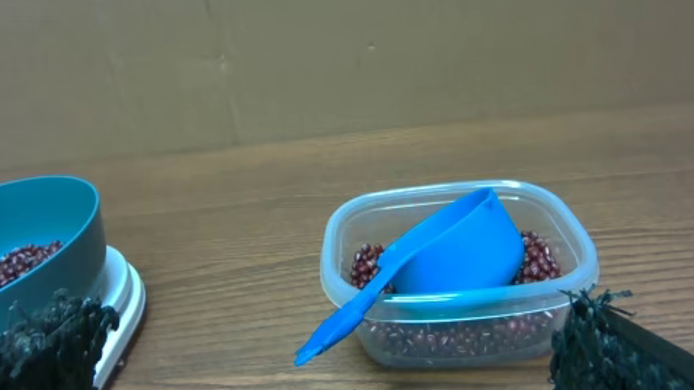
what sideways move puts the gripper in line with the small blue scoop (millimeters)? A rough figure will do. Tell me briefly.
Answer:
Maybe 66 millimeters to the right.
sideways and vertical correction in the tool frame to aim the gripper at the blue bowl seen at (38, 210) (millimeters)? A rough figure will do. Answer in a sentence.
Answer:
It's 246 millimeters to the left and 134 millimeters down.
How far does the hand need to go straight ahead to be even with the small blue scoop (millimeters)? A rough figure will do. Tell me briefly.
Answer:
Approx. 139 millimeters.
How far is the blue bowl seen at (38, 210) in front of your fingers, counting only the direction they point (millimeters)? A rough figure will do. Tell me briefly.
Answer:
Looks like 255 millimeters.
